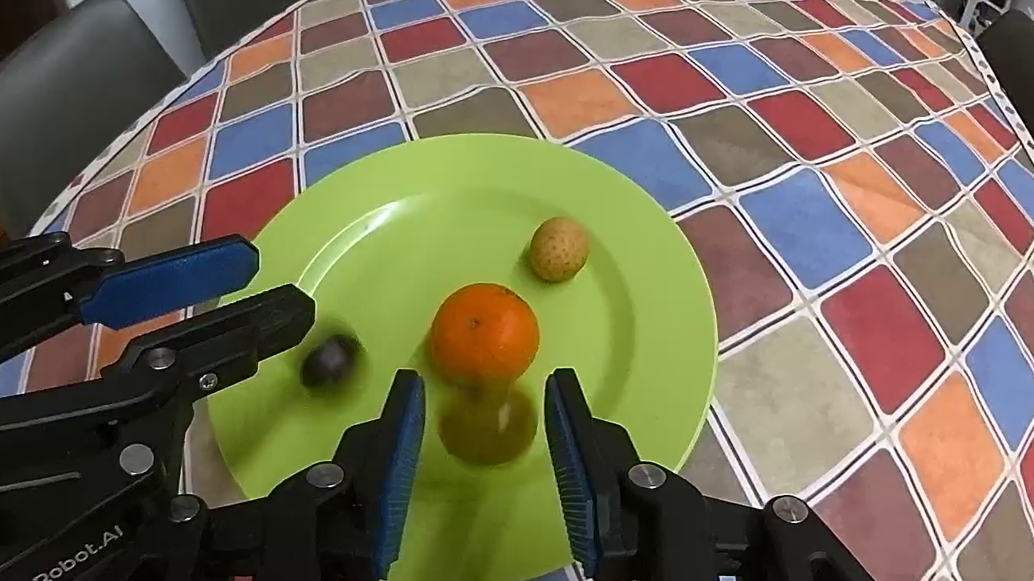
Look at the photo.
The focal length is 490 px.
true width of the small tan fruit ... 0.025 m
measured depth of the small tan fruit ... 0.207 m
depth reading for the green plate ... 0.248 m
